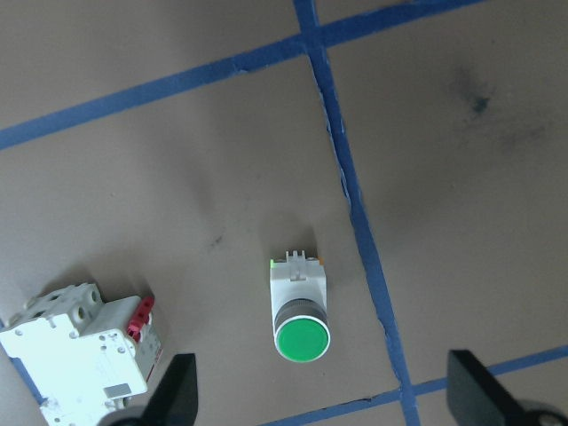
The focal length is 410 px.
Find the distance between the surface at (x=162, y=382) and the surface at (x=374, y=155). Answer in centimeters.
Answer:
15.9
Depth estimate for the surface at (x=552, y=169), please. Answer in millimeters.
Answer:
235
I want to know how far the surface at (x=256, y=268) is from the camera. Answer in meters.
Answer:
0.249
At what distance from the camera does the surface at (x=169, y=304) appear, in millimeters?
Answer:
255
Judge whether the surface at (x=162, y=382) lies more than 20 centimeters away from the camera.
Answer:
no
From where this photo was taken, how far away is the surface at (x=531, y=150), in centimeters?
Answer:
23.1
